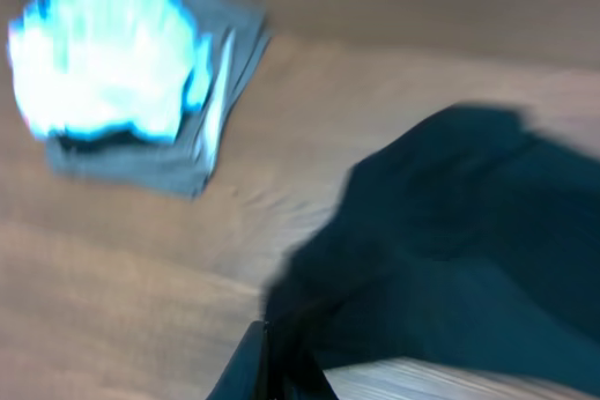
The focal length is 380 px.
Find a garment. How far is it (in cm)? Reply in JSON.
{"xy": [468, 269], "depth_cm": 44.1}
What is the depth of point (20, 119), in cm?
60.3
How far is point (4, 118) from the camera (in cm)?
60.8
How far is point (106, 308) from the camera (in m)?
0.502
